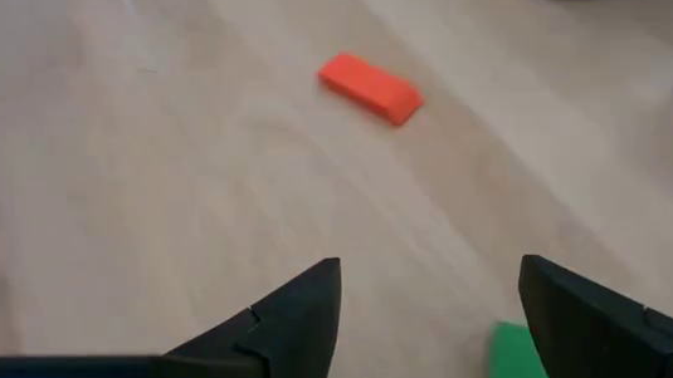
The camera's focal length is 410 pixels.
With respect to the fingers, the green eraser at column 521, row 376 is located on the right.
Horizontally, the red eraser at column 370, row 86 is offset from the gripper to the left.
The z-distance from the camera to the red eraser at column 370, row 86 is 19cm.
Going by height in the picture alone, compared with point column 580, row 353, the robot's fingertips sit higher.
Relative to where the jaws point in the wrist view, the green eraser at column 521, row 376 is 4cm down.
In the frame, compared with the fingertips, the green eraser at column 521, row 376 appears lower.
